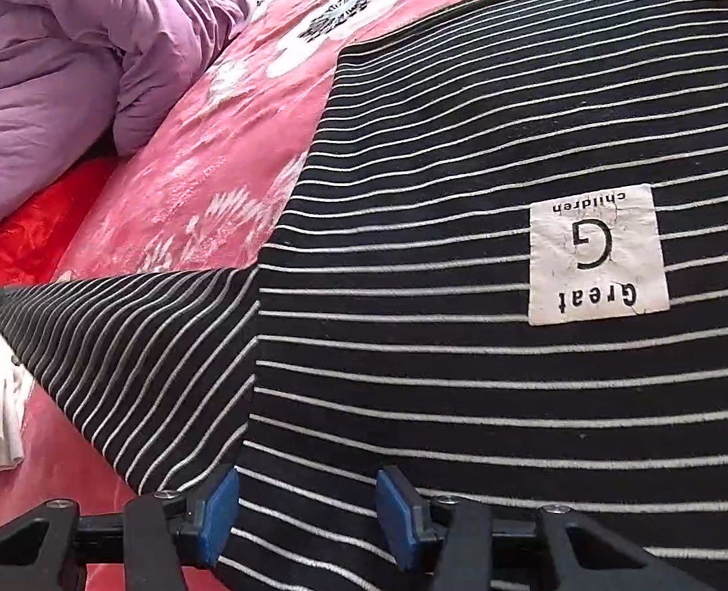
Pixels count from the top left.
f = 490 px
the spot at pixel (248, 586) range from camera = 13.2 cm
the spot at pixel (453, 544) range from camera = 7.5 cm
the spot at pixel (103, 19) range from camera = 62.2 cm
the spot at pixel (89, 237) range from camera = 55.7 cm
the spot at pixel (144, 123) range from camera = 69.1 cm
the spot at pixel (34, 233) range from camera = 59.4 cm
